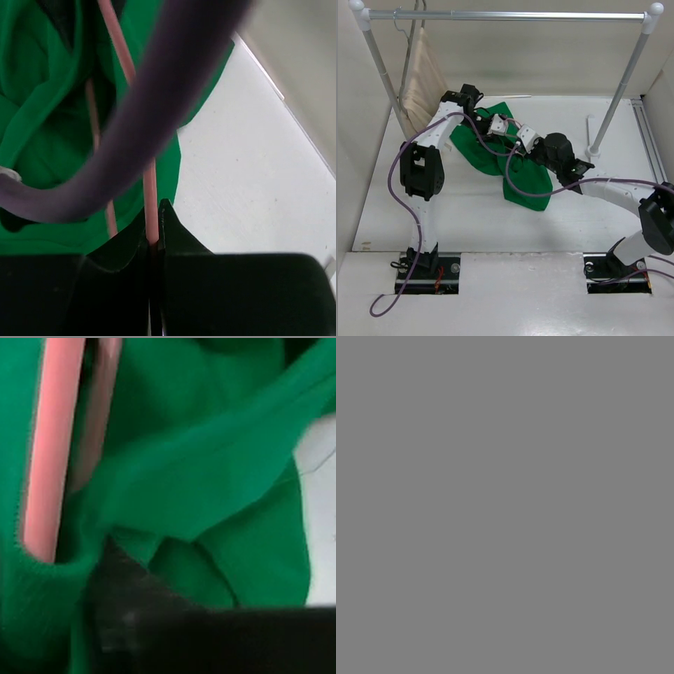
**Question:** Give the depth of the t-shirt at pixel column 219, row 397 relative to the camera. Report lengths in m. Roughly is fine. Use a full sentence.
**Answer:** The t-shirt at pixel column 219, row 397 appears at a camera distance of 0.22m.

**Question:** In this picture, how far from the camera is the spot at pixel column 255, row 571? Report lengths in m. Roughly is fine. Use a full sentence.
**Answer:** The distance from the camera to the spot at pixel column 255, row 571 is 0.26m.

**Question:** Could you estimate how far the spot at pixel column 77, row 561 is from the camera? Report lengths in m. Roughly is fine. Use a full sentence.
**Answer:** The distance between the camera and the spot at pixel column 77, row 561 comes out to 0.10m.

**Question:** camera to the spot at pixel column 240, row 468 distance pls
Report lengths in m. Roughly is fine. Use a full sentence.
**Answer:** The camera sees the spot at pixel column 240, row 468 at a depth of 0.19m.

**Question:** Estimate the camera's range to the spot at pixel column 187, row 501. Report lengths in m. Roughly is fine. Use a full sentence.
**Answer:** The distance between the lens and the spot at pixel column 187, row 501 is 0.18m.

**Question:** Estimate the distance between the camera and the spot at pixel column 323, row 590. Report lengths in m. Roughly is fine. Use a full sentence.
**Answer:** The distance between the lens and the spot at pixel column 323, row 590 is 0.28m.

